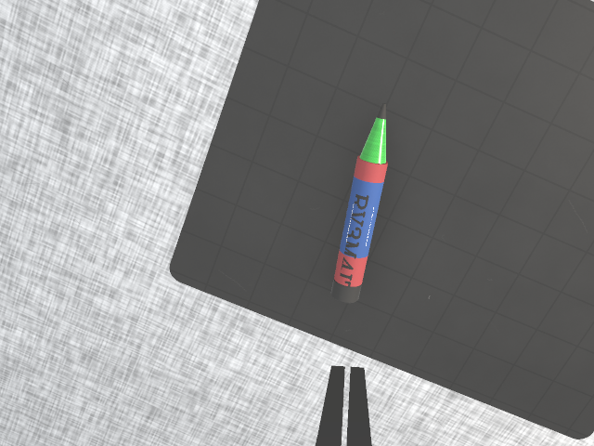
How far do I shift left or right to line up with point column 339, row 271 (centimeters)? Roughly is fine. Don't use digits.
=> Left one centimetre
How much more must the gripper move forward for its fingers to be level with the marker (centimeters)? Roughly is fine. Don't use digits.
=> Twenty centimetres
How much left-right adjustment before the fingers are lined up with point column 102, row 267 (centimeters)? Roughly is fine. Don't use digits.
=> Left sixteen centimetres
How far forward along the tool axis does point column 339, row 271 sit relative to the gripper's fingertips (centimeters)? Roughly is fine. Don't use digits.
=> Twenty-one centimetres
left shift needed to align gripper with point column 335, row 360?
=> Yes
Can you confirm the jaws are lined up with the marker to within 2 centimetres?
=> No
